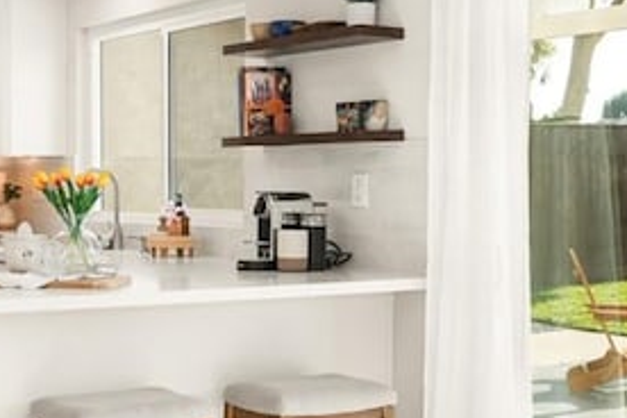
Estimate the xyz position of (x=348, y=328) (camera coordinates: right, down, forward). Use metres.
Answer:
(0.12, 0.41, 4.15)

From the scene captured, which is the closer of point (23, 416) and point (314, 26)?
point (23, 416)

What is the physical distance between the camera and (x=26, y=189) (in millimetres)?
6615

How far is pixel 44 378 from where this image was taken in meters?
3.43

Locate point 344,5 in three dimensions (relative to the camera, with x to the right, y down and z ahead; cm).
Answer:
(11, -75, 447)

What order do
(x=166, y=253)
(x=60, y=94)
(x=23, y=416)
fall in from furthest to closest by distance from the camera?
(x=60, y=94), (x=166, y=253), (x=23, y=416)

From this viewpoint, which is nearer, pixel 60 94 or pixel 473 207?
pixel 473 207

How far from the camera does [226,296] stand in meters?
3.50

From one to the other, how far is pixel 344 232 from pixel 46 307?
1590mm

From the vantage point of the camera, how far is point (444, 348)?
387 centimetres

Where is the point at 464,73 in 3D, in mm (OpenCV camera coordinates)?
(459, -417, 3789)

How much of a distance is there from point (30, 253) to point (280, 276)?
87 cm

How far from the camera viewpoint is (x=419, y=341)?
4.18 metres

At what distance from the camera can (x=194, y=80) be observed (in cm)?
555

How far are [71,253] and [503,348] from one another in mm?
1330

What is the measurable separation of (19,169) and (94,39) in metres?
0.95

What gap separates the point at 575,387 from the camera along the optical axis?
384 cm

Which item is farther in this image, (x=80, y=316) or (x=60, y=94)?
(x=60, y=94)

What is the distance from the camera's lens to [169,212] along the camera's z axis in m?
5.28

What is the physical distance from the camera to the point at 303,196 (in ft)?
14.3

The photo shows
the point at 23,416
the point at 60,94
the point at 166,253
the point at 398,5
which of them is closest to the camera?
the point at 23,416

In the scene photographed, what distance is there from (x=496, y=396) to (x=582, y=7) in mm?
1203

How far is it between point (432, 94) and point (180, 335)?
1.12m
